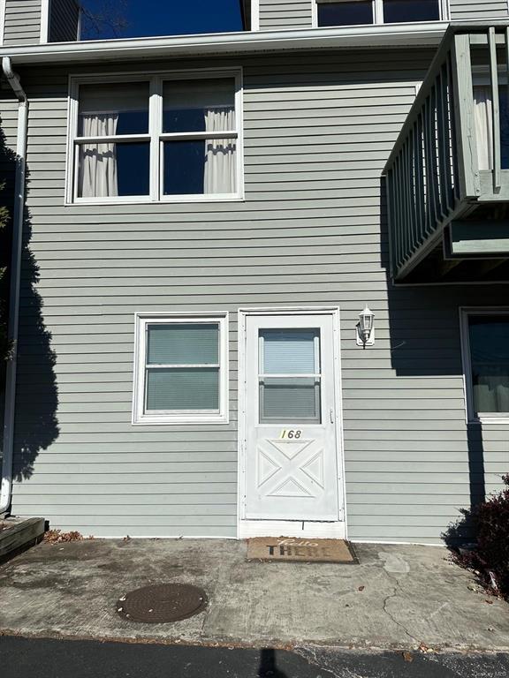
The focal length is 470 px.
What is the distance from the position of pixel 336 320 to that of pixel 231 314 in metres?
1.12

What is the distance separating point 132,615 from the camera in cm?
325

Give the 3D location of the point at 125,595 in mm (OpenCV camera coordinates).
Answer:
(-973, 1930, 3547)

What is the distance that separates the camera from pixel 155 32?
5297 mm

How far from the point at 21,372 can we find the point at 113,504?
68.8 inches

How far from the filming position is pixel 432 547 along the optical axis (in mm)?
4621

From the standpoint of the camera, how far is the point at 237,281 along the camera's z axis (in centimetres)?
512

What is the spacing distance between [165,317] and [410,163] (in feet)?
9.46

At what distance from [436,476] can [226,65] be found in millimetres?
5035

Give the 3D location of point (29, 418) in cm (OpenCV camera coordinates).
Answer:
(-242, 85, 508)

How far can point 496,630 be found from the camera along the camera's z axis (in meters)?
3.10

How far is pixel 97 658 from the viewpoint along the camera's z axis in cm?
278

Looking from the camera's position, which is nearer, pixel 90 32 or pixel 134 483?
pixel 134 483

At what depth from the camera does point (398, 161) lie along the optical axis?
4688 mm

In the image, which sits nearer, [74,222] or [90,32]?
[74,222]

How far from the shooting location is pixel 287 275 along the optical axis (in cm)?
509

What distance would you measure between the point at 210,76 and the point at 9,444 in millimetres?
4687

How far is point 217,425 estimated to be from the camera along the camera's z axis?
16.1ft

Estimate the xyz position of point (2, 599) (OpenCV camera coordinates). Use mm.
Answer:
(-1869, 1934, 3494)

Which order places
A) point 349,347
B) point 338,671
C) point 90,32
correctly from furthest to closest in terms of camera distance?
point 90,32
point 349,347
point 338,671

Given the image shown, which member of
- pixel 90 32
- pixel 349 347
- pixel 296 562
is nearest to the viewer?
pixel 296 562

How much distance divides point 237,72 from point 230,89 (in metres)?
0.19

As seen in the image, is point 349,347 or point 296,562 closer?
point 296,562
